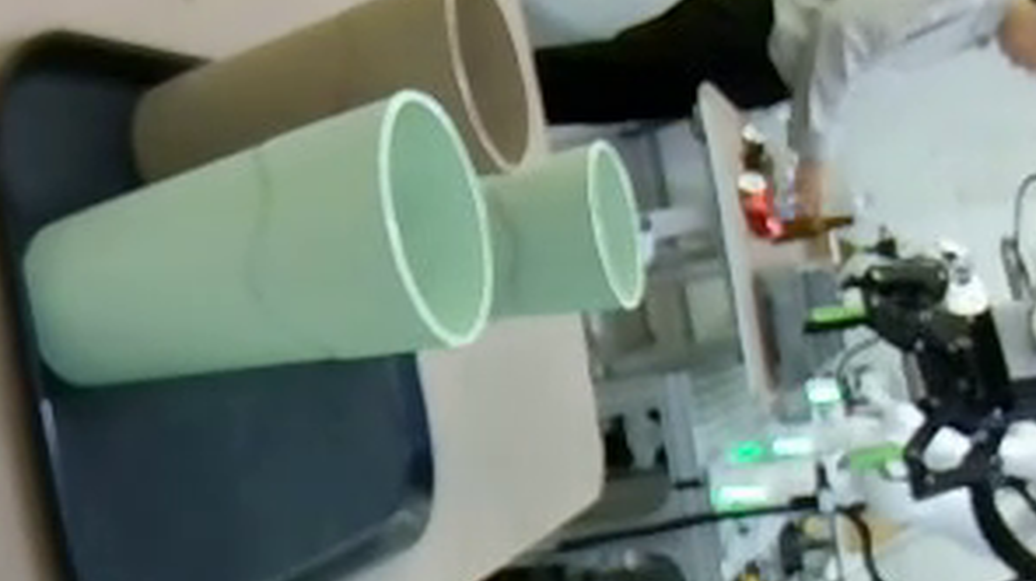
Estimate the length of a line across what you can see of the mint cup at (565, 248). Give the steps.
Real size ≈ 7.9 cm
Endpoints: (560, 154), (570, 312)
Apparent size = √((570 − 560)² + (312 − 154)²) = 158 px
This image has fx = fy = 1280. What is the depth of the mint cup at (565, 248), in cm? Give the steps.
Depth = focal length × real size / apparent size = 1280 × 7.9 / 158 = 64.0 cm
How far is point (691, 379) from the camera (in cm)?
253.2
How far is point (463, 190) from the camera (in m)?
0.45
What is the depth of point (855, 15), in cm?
214.7
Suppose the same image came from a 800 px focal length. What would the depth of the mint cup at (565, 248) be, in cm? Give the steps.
Depth = focal length × real size / apparent size = 800 × 7.9 / 158 = 40.0 cm
